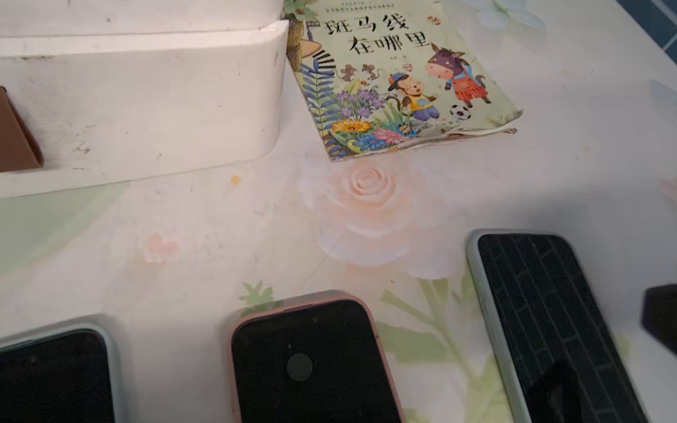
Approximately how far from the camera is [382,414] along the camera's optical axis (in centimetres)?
16.4

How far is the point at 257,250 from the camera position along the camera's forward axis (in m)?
0.203

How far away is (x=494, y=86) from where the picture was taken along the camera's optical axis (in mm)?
338

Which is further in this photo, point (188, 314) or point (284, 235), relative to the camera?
point (284, 235)

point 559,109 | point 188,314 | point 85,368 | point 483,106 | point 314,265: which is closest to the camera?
point 85,368

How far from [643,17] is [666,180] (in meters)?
0.326

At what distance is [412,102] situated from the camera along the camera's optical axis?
0.299 m

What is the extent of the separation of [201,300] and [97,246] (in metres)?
0.059

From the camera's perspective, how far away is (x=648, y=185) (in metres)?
0.320

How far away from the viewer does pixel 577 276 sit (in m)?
0.230

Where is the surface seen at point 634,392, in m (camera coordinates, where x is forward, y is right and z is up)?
(0.197, 0.162, -0.093)

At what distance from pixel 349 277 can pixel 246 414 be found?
0.278ft

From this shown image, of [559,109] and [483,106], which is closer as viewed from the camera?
[483,106]

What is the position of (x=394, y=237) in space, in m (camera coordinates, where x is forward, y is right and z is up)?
(0.229, 0.035, -0.017)

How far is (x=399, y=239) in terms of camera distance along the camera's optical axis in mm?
228

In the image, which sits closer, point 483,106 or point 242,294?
point 242,294

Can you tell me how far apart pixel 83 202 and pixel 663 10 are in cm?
69.1

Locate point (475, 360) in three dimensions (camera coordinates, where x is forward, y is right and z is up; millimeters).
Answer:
(198, 75, -77)

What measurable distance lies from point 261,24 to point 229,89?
0.033 meters

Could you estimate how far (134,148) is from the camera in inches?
7.65

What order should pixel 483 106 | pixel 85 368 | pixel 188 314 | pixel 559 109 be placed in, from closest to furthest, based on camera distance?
pixel 85 368
pixel 188 314
pixel 483 106
pixel 559 109

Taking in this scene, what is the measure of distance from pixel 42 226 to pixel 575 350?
0.955 ft

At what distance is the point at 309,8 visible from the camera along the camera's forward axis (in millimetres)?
333
